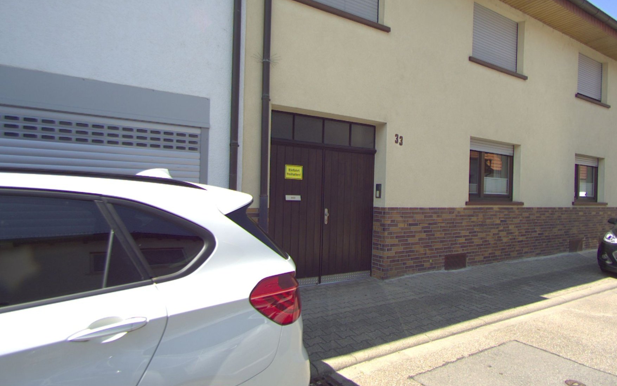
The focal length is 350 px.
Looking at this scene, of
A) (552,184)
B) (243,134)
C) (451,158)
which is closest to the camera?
(243,134)

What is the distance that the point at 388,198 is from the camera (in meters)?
5.95

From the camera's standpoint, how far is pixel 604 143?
34.5 ft

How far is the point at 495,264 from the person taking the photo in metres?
7.25

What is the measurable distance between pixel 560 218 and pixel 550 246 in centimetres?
86

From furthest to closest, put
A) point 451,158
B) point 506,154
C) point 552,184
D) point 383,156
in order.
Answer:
1. point 552,184
2. point 506,154
3. point 451,158
4. point 383,156

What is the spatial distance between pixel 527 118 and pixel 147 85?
325 inches

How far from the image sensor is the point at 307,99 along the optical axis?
5.08 m

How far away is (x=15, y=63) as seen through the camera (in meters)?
3.31

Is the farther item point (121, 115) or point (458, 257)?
point (458, 257)

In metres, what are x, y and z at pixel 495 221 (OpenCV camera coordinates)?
(4.08, 0.60, 7.58)

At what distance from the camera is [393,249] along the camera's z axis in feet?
19.7

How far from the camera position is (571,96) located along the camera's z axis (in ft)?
30.6

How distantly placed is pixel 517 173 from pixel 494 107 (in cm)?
165

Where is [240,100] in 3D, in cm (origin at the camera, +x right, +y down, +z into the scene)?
(-89, -117, 451)

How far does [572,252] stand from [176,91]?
9.98m

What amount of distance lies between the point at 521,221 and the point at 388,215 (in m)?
4.26

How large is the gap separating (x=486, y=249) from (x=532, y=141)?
2.99 meters

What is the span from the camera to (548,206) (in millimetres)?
8718

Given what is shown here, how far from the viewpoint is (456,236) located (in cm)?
692

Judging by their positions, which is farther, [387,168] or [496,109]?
[496,109]

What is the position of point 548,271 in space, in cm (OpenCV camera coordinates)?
(479, 149, 695)
